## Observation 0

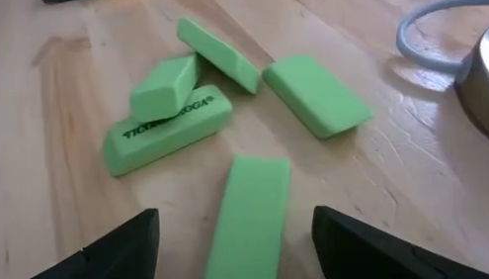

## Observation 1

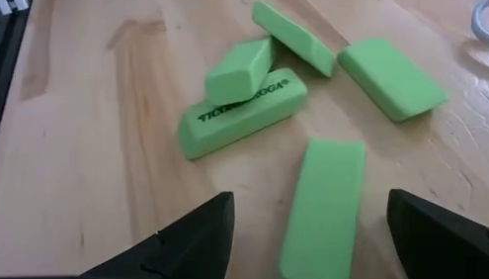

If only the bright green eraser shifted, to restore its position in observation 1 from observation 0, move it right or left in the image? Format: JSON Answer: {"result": "right"}
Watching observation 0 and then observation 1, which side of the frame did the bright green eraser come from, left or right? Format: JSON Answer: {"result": "left"}
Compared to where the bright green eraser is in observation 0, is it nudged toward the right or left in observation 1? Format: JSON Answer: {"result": "right"}
